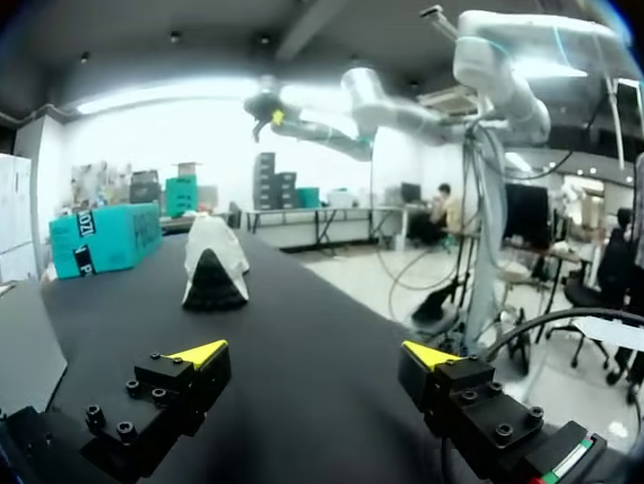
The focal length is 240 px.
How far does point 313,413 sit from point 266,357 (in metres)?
0.078

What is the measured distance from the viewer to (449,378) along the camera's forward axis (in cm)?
6.0

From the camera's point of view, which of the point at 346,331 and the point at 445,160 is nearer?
the point at 346,331

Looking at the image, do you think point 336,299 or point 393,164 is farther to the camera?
point 393,164

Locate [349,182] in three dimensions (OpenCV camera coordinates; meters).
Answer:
(0.474, -1.017, 3.989)

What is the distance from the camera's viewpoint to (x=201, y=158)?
2.906 m

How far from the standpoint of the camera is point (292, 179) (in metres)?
3.076

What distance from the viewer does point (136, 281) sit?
372 millimetres

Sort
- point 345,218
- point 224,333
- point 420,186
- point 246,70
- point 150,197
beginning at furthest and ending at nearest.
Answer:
1. point 420,186
2. point 345,218
3. point 246,70
4. point 150,197
5. point 224,333

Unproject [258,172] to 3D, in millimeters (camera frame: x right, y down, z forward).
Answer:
(-812, -900, 2905)

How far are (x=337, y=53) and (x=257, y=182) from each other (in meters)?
2.429

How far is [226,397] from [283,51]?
3682 mm

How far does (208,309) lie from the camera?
284 mm

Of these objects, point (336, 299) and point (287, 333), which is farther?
point (336, 299)

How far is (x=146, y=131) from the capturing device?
7.984 feet

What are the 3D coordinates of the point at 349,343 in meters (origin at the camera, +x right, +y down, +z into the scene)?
(0.028, 0.100, 0.221)

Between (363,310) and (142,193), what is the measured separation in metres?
2.954

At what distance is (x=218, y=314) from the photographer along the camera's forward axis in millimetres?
273

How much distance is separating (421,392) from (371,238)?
14.373ft

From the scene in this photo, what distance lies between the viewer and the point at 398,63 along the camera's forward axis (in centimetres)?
306.5

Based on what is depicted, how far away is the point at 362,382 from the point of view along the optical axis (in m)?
0.163

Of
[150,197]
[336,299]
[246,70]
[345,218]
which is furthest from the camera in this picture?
[345,218]

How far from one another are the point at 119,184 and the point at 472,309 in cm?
388.9
